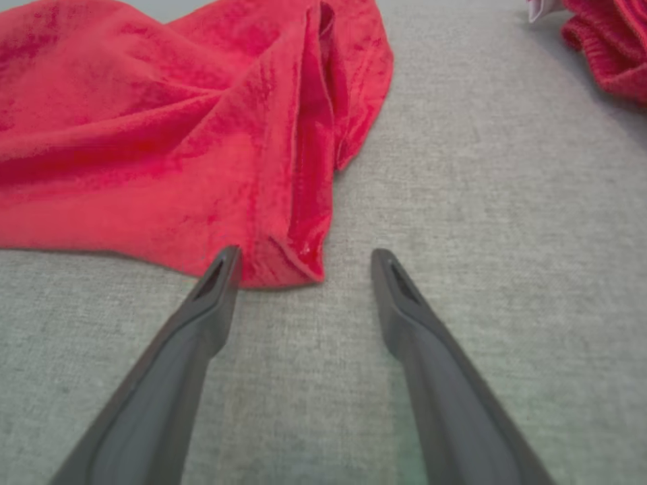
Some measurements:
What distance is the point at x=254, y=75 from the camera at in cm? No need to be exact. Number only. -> 11
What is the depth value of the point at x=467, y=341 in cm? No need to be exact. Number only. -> 9
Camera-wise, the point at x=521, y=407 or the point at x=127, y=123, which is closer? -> point at x=521, y=407
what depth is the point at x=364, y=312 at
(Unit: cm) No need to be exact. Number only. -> 10
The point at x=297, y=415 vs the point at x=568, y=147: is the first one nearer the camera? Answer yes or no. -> Yes
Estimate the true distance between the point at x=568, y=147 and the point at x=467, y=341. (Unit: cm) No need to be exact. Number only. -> 9
